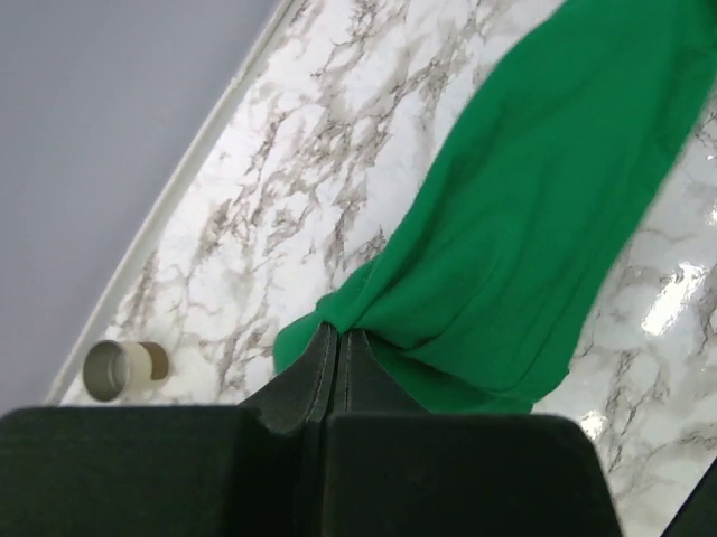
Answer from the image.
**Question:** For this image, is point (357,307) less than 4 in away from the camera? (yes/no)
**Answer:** no

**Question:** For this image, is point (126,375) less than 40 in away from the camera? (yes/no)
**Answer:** yes

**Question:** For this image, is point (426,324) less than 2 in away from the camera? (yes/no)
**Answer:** no

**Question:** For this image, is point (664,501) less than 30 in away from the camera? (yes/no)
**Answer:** yes

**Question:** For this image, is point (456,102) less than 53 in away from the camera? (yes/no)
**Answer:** yes

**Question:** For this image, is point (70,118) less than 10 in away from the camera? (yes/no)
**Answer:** no

